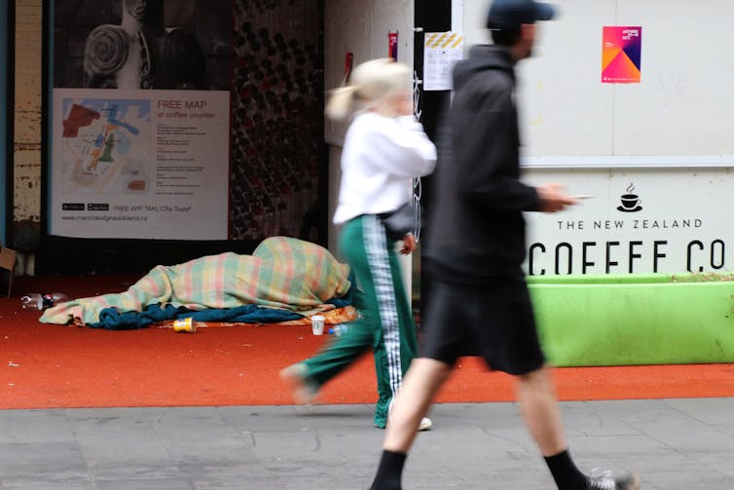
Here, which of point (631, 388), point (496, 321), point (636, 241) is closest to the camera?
point (496, 321)

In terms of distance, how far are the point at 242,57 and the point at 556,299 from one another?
7.10 m

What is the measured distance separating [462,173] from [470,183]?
0.06 m

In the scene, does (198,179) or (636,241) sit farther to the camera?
(198,179)

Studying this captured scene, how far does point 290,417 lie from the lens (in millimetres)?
10907

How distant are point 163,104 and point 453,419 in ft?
30.3

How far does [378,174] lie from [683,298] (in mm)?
4079

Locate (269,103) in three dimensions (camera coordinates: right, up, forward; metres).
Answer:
(-0.89, 1.28, 19.85)

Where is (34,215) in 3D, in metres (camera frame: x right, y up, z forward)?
(-2.98, 0.26, 19.57)

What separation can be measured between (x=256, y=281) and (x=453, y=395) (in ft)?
15.2

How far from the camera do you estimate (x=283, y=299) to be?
16.4m

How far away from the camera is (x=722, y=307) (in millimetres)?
13537

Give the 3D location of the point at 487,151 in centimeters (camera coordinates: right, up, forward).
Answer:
(39, 30, 712)

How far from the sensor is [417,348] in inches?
412

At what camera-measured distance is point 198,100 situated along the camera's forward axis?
64.6ft

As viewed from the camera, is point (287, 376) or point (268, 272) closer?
point (287, 376)

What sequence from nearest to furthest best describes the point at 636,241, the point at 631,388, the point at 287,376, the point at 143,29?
the point at 287,376
the point at 631,388
the point at 636,241
the point at 143,29

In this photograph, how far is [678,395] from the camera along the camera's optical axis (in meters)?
12.1

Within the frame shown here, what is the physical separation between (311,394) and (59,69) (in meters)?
9.63

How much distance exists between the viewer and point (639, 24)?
14.5 meters

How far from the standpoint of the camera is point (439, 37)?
1425cm

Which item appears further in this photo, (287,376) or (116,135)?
(116,135)

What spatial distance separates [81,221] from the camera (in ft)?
64.7
